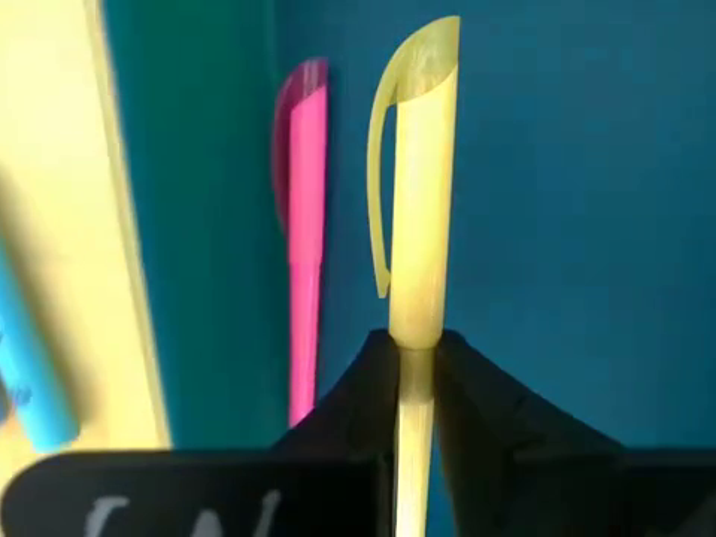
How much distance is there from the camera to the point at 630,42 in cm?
13.1

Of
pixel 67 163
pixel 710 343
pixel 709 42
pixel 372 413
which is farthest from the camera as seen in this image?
pixel 67 163

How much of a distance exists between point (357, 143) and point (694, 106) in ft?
0.322

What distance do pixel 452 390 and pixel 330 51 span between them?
0.113m

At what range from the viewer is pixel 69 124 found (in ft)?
0.573

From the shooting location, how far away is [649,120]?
136 millimetres

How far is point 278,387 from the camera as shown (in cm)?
17.5

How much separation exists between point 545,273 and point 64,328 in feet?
0.624

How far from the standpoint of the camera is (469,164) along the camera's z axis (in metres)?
0.150

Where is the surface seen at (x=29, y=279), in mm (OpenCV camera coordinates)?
(-134, 5, 200)

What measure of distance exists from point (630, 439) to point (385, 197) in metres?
0.120

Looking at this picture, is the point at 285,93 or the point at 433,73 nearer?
the point at 433,73

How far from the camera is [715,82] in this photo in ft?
0.425

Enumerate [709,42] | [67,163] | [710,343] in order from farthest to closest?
1. [67,163]
2. [710,343]
3. [709,42]

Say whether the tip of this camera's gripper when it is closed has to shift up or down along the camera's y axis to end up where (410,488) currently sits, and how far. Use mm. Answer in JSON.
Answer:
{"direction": "down", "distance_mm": 28}

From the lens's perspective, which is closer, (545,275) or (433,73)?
(433,73)

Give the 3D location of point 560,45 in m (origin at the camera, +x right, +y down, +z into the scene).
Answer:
(0.058, -0.064, 0.135)

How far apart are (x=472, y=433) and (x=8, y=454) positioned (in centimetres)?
25.4

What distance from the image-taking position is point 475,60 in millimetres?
141

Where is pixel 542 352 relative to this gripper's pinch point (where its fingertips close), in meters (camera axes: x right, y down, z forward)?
(0.049, 0.009, 0.054)

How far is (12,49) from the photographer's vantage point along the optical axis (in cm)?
17.1

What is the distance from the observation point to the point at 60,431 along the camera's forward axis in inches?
8.00

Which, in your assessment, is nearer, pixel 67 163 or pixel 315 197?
pixel 315 197

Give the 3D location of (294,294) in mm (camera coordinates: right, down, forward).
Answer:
(-22, 9, 168)

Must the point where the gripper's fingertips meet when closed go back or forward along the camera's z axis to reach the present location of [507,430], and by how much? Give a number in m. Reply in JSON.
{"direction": "back", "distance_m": 0.047}

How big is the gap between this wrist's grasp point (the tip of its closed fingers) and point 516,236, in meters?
0.065

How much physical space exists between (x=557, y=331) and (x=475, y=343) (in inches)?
1.09
